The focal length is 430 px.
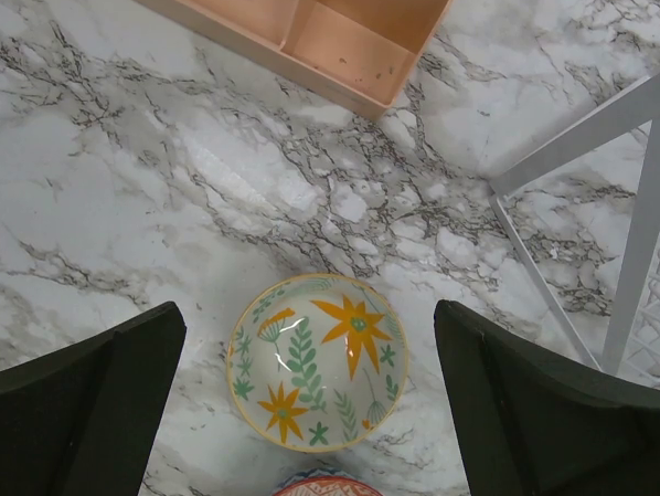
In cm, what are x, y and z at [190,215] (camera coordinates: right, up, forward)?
(-10.5, 2.4, 32.6)

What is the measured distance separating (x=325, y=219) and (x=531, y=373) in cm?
26.2

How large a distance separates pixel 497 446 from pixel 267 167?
10.69 inches

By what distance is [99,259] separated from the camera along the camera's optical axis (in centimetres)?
32.1

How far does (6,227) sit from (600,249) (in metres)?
0.467

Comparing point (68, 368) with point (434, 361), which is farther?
point (434, 361)

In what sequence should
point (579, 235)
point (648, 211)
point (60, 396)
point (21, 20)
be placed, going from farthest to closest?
point (579, 235) → point (21, 20) → point (648, 211) → point (60, 396)

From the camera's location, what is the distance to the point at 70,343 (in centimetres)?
32.2

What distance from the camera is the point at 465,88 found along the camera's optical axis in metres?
0.341

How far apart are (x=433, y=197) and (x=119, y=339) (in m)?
0.279

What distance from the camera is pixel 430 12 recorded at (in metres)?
0.273

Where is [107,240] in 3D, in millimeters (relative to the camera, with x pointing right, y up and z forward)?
(-166, 6, 321)

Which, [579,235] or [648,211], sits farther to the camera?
[579,235]

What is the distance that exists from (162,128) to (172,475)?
0.268m

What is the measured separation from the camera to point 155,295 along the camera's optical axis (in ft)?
1.071

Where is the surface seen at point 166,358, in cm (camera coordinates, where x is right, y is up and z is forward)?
(-5.1, -3.4, 13.3)

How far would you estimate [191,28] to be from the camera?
0.316m

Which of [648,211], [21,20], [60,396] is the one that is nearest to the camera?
[60,396]

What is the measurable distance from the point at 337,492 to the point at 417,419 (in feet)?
0.281

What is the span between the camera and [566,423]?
66 millimetres

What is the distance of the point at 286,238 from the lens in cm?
33.4

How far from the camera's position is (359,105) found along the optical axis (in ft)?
1.029

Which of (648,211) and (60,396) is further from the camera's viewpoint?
(648,211)
